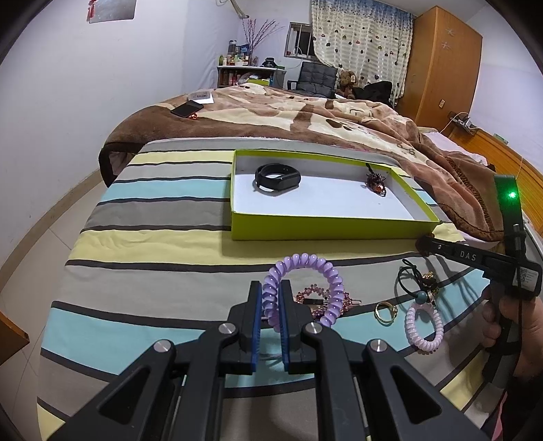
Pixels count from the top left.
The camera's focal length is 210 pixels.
Compared with the surface at 143,88, is the phone at 187,109 closer to the camera? (Y/N)

Y

what is distance of the brown blanket at 306,116 to the camera
Use cm. Round it. Number only.

85

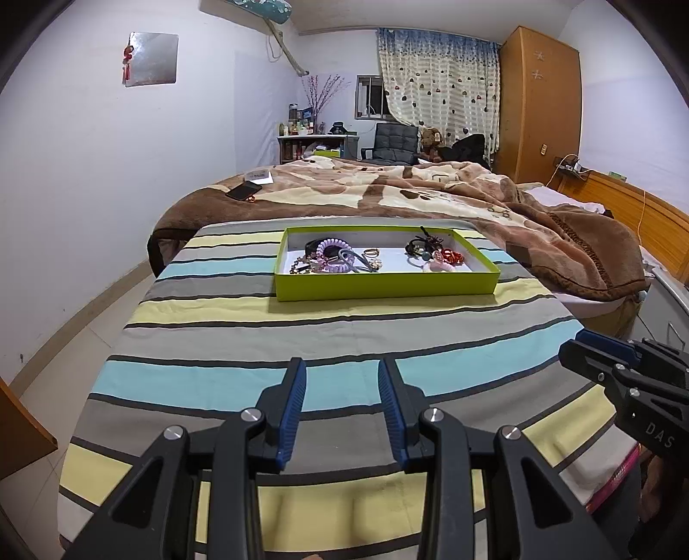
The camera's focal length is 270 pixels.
Compared with the striped cloth at 259,340, is the surface at 334,223 closer to the camera? (Y/N)

N

what is distance of the lime-green shallow box at 388,287 to the camera
Use cm. Round it. Number only.

29

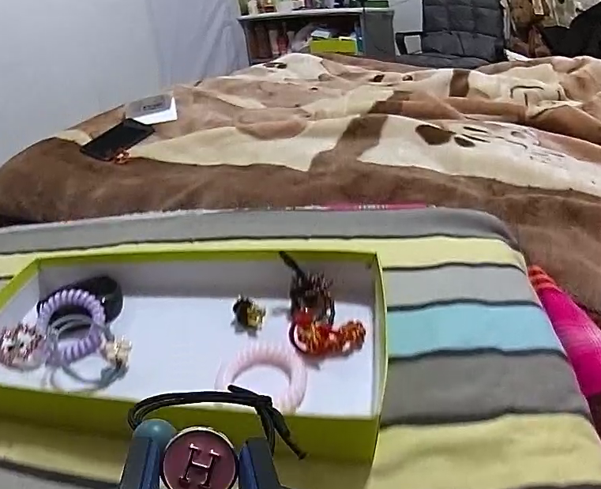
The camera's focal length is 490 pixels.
Compared with the pink cloth at 592,352, is the surface at 497,420 closer to the camera? (Y/N)

Y

what is distance of the lime-green tray at 71,415 to the camera
Use cm. Round it. Number only.

23

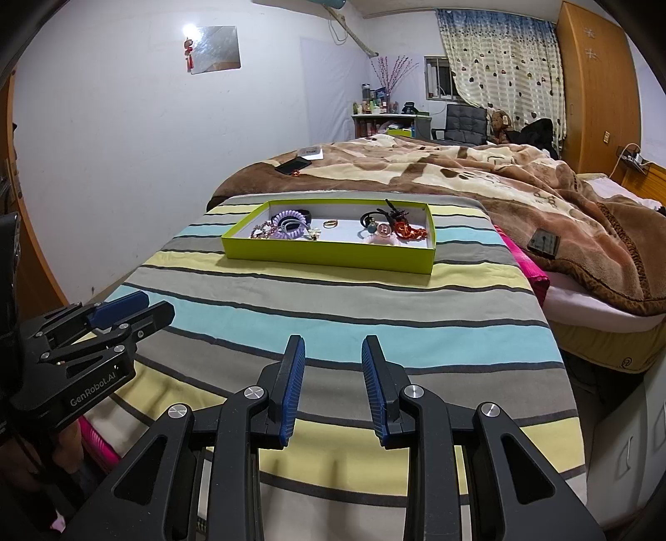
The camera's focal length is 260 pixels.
Compared with the surface at 352,98, is the red knotted ornament at 410,231 closer to the camera? (Y/N)

Y

what is distance of the surface at 429,365 to the camera
Use cm. Round it. Number only.

18

